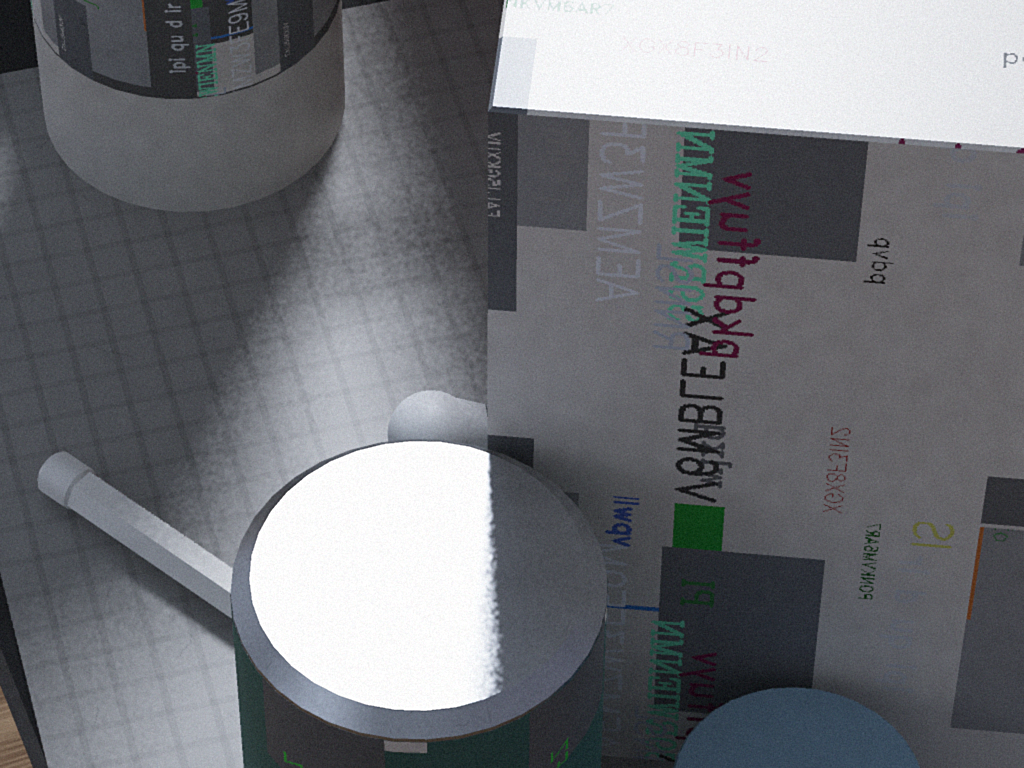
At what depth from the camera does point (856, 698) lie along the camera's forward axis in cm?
88.7

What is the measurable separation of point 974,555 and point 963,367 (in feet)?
0.194

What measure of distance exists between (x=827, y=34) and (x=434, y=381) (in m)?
0.234

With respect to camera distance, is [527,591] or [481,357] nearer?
[527,591]

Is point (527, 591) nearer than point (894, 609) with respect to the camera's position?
Yes

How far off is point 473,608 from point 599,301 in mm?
65

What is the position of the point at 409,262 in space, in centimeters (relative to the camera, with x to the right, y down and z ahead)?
(-2.5, -3.0, 100.8)

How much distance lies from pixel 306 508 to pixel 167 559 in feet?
0.415

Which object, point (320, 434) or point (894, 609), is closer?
point (894, 609)

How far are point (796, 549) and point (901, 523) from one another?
0.024m

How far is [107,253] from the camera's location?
1009 mm

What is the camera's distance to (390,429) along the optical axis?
0.956 metres

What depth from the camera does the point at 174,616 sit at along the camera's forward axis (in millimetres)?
938

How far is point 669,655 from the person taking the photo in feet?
2.894

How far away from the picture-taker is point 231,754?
91.4 centimetres

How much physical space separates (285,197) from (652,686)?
0.192 metres

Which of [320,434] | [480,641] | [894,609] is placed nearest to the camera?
[480,641]

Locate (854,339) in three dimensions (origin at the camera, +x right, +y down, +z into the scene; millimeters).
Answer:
(66, -9, 798)

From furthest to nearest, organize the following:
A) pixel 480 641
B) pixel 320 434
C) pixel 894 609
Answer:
pixel 320 434 > pixel 894 609 > pixel 480 641

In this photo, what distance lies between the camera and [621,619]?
2.868 ft

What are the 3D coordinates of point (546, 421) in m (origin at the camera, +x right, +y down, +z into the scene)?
(0.007, 0.007, 0.826)

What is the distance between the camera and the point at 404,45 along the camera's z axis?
105.5 cm

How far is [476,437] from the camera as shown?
954 millimetres
